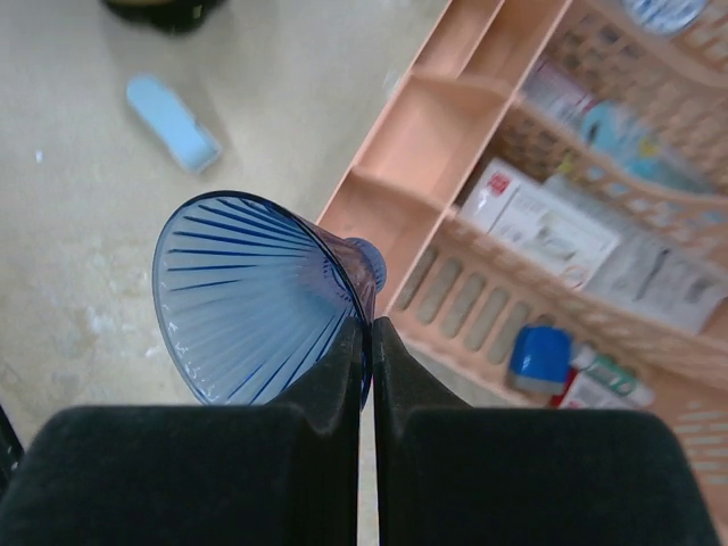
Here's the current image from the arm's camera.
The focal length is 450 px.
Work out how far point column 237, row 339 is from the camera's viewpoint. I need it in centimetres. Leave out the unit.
18.9
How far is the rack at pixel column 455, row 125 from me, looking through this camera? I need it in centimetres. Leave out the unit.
32.4
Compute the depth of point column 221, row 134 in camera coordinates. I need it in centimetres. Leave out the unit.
32.9
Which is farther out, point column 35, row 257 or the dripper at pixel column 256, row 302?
point column 35, row 257
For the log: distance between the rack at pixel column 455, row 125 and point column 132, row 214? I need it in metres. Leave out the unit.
0.245
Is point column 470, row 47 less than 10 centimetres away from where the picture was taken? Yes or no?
no
